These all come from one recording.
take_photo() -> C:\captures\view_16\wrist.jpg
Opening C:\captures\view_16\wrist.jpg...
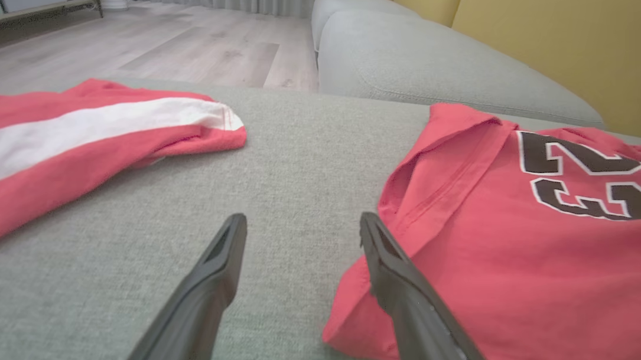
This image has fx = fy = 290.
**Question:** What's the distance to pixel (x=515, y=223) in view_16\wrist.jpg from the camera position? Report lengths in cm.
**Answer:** Looks like 18.2 centimeters.

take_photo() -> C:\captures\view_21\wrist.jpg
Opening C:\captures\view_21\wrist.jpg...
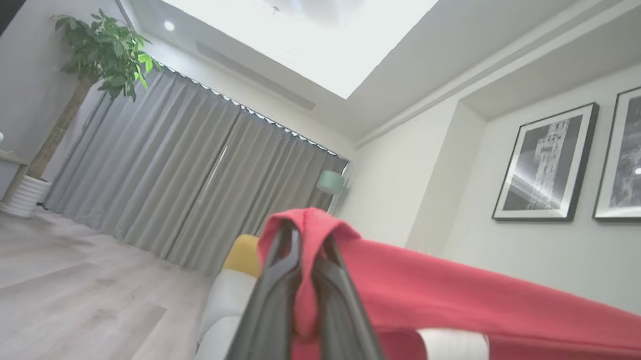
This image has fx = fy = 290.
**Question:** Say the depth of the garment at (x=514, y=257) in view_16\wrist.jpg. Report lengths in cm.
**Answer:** 16.5 centimeters.

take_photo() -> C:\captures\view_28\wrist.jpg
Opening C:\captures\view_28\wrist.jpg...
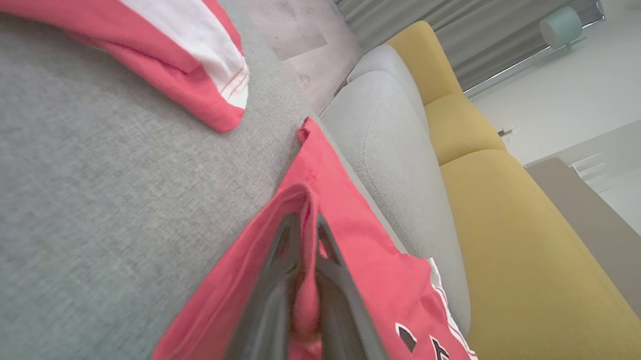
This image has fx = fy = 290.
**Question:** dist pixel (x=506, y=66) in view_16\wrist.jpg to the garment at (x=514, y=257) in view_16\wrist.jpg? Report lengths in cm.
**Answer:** It comes to 73.7 centimeters.

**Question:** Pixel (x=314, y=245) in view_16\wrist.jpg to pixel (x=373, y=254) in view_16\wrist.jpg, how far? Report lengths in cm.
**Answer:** It's about 7.5 centimeters.

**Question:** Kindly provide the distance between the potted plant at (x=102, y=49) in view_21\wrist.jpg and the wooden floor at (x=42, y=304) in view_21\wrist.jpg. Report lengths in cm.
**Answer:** 214.2 centimeters or so.

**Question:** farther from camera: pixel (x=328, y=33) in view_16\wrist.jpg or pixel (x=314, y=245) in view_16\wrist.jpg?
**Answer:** Farther: pixel (x=328, y=33) in view_16\wrist.jpg

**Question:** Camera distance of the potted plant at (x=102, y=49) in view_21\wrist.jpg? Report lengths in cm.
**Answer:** I'd estimate 238.5 centimeters.

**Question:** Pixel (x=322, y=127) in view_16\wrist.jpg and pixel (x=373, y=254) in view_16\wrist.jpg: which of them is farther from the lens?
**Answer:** That would be pixel (x=322, y=127) in view_16\wrist.jpg.

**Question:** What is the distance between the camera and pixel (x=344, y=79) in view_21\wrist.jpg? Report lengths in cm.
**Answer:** It's about 301.3 centimeters away.

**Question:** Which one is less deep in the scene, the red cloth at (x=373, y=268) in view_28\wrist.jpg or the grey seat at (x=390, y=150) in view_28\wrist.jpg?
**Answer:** The closer one is the red cloth.

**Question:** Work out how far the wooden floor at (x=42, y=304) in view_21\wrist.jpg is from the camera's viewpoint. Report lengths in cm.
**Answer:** Its depth is about 123.1 centimeters.

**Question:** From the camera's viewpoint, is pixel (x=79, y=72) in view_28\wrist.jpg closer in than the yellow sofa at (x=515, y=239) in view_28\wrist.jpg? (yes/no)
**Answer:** Yes.

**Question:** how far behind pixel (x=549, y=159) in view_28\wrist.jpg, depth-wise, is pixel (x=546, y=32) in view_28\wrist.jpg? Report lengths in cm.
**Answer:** The gap is 99.1 centimeters.

